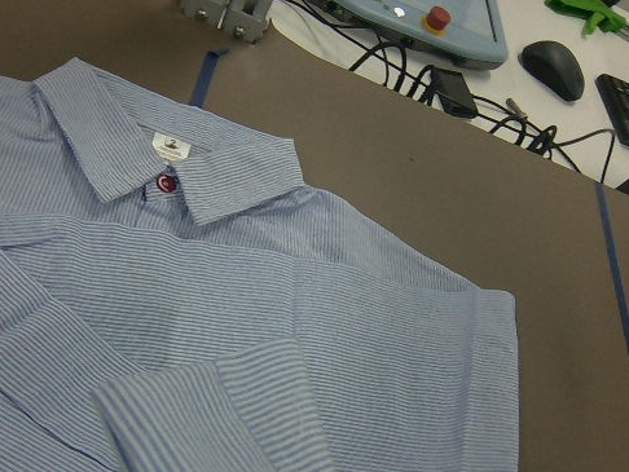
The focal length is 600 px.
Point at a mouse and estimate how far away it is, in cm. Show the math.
Position in the image: (550, 61)
Endpoints: (529, 45), (582, 87)
Size in the image = sqrt((582 - 529)**2 + (87 - 45)**2) = 68 px
Actual size ~ 9.6 cm
Depth = focal length * actual size / size in the image = 600 * 9.6 / 68 = 84.7 cm
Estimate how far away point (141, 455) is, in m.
0.17
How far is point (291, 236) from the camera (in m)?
0.42
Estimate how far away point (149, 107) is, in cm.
42.2
